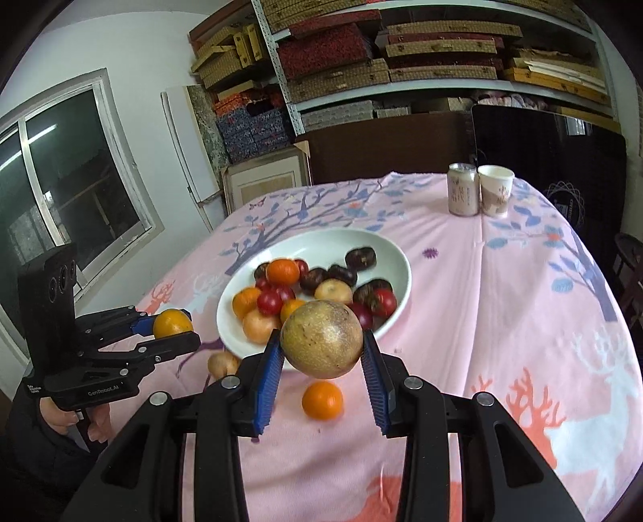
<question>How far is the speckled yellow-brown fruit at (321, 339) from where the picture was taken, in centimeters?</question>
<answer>It's 10.4 cm away.</answer>
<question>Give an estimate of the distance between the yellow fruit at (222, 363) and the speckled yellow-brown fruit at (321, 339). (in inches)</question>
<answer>Estimated: 7.4 in.</answer>
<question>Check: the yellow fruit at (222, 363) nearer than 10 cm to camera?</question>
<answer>No.</answer>
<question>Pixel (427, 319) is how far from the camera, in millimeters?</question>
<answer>The depth is 257 mm.</answer>
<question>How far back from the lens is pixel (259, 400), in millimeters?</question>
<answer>Around 73 mm.</answer>
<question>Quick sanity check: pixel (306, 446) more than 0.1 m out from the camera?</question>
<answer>Yes.</answer>
